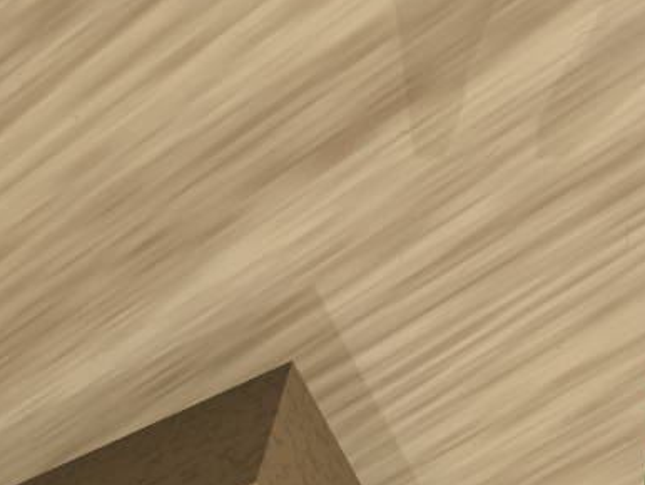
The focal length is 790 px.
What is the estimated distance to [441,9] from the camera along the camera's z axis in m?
0.219

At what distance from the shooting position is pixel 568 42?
0.717 feet

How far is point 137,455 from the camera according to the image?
235 mm

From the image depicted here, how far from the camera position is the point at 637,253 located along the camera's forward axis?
0.231m

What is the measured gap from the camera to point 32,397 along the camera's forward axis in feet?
0.849

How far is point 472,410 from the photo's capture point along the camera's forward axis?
248 mm

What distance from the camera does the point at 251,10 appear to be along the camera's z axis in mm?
224

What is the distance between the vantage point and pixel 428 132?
228 millimetres

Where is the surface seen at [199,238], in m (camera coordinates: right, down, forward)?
(-0.037, -0.001, 0.241)

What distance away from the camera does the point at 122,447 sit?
249mm

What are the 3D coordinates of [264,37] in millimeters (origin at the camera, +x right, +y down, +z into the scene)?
(-16, -57, 225)

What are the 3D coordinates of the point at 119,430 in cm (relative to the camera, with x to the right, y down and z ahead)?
(-6.6, 6.1, 26.0)
